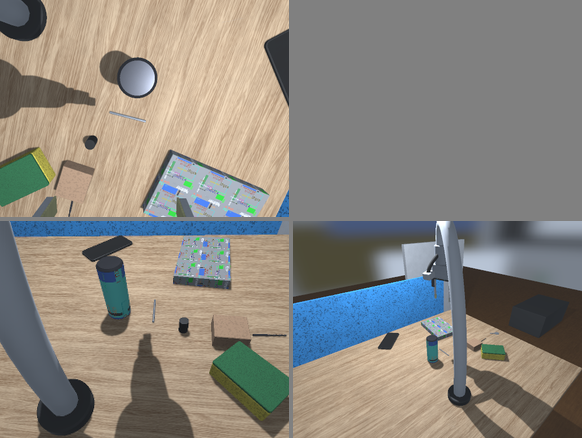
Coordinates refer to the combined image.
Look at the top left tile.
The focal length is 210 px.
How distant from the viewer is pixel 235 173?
0.45 meters

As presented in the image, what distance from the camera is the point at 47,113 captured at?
0.40m

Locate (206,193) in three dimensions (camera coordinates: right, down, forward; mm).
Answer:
(123, 169, 420)

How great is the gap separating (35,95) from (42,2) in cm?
17.3

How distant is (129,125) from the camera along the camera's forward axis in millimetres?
414

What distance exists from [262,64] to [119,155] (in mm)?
330

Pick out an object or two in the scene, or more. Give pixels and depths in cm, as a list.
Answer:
- cap [91, 142]: 38.5 cm
- box [74, 181]: 39.6 cm
- sponge [20, 177]: 37.7 cm
- can [137, 77]: 26.6 cm

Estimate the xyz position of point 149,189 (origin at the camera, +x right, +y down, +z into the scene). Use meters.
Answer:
(0.010, 0.172, 0.441)

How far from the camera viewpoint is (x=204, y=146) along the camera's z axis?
0.43 meters

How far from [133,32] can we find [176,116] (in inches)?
7.11

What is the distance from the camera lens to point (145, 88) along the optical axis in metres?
0.27

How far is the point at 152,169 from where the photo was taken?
1.421ft

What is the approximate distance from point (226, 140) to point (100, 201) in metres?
0.29

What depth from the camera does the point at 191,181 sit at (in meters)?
0.41

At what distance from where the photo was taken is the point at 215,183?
418 millimetres
